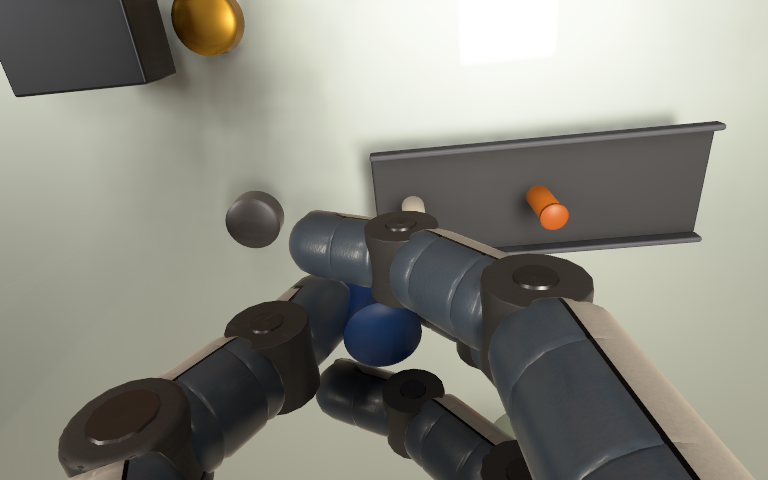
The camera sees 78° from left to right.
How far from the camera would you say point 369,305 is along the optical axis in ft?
0.384

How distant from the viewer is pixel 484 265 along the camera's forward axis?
0.271ft

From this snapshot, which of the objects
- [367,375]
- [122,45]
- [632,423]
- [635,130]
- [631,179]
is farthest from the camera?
[631,179]

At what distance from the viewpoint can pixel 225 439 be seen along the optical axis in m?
0.094

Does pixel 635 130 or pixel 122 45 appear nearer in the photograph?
pixel 122 45

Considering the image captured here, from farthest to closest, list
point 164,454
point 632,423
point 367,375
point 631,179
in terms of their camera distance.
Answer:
point 631,179 > point 367,375 > point 164,454 > point 632,423

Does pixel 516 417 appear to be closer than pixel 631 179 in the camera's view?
Yes

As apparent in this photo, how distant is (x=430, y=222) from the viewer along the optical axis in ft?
0.335

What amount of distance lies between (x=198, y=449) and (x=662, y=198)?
0.397 metres

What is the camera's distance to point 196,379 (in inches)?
3.73

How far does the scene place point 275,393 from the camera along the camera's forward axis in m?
0.103

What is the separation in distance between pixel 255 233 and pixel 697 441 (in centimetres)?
36.8

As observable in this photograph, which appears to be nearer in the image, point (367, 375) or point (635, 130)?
point (367, 375)

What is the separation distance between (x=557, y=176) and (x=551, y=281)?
1.068ft

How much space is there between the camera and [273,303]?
0.389 ft

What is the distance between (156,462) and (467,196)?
0.331m

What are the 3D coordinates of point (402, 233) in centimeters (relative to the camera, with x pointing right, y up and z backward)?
(0.4, 0.1, -9.8)

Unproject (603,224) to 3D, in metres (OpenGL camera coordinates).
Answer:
(0.180, 0.013, -0.394)

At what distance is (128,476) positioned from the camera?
7.4 cm

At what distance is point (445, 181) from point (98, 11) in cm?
25.6

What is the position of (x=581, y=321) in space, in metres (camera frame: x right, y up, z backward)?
(0.027, -0.011, -0.065)

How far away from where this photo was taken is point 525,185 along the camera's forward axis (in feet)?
1.245

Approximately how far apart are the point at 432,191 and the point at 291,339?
0.290 metres
